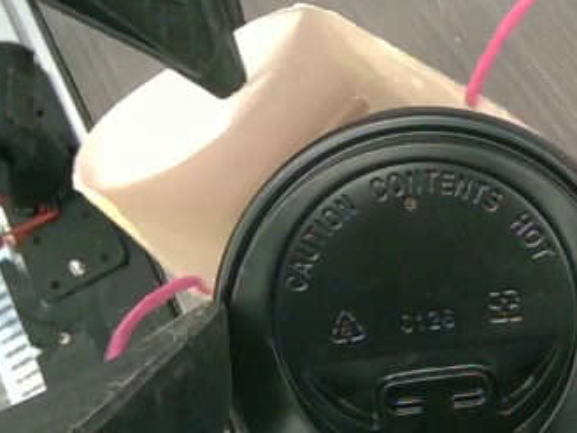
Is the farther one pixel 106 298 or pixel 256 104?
pixel 106 298

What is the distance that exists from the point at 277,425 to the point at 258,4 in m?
0.558

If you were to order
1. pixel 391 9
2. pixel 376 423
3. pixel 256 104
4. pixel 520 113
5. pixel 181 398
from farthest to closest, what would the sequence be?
pixel 391 9
pixel 520 113
pixel 256 104
pixel 376 423
pixel 181 398

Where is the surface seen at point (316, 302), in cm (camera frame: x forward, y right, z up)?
(14.2, 0.6, -1.6)

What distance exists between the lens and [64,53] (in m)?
0.685

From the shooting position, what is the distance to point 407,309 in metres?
0.139

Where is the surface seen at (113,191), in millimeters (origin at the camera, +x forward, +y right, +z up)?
(302, -63, 9)

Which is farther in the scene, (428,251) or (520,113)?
(520,113)

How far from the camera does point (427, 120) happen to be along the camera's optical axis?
0.138 meters

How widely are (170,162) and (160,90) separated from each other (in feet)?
0.089

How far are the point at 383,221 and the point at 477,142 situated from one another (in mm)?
23

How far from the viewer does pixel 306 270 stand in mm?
143

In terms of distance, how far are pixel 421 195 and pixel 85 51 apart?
1.936 ft

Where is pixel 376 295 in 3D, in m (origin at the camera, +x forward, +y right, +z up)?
(0.140, 0.017, -0.015)

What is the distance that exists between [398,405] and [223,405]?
0.032 metres

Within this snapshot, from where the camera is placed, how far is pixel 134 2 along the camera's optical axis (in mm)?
270

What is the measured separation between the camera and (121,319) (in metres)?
0.586

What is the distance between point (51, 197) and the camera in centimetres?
60.5

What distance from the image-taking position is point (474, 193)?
0.136m

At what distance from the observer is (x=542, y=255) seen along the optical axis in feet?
0.438

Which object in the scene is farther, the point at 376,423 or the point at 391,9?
the point at 391,9

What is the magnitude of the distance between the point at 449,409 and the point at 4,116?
0.440 m

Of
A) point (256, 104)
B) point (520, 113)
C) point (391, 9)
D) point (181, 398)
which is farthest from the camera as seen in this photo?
point (391, 9)
